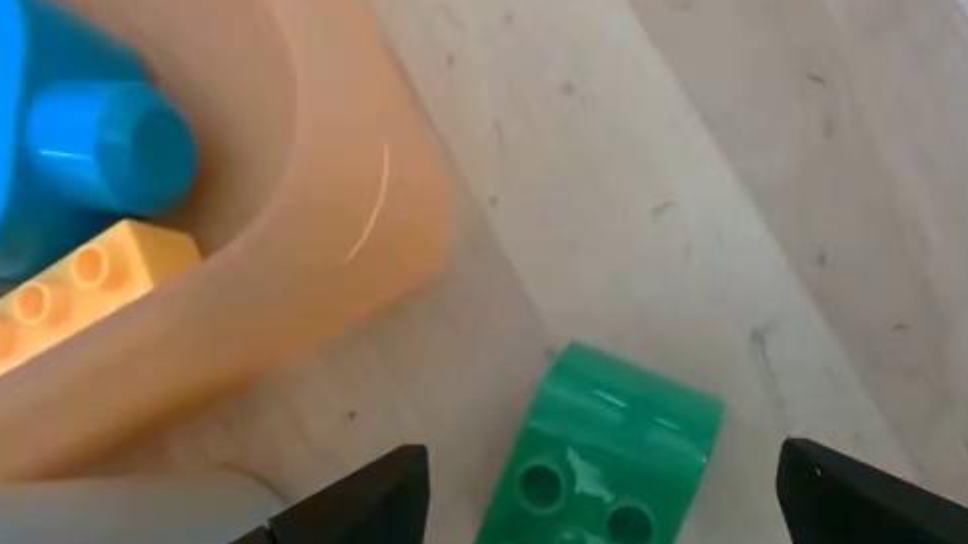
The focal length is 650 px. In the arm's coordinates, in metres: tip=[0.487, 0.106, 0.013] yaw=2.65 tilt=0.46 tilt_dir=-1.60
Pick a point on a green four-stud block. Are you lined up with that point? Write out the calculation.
Green four-stud block: pixel (592, 505)
Where the gripper would land: (600, 461)
Gap right in the picture: about -0.001 m
Gap up in the picture: about -0.006 m
Picture right, in the arm's axes = (cos(yaw), sin(yaw)) = (cos(2.65), sin(2.65)) = (-0.882, 0.472)
Picture up, in the arm's axes = (-sin(yaw), cos(yaw)) = (-0.472, -0.882)
Move = gap right * picture right + gap up * picture up = -0.001 * (-0.882, 0.472) + (-0.006) * (-0.472, -0.882) = (0.004, 0.005) m
New position = tip + move = (0.487, 0.106) + (0.004, 0.005) = (0.491, 0.111) m
Length of the move = sqrt(0.004^2 + 0.005^2) = 0.006 m
Lined up (within 0.02 m)? 0.006 < 0.02, so yes
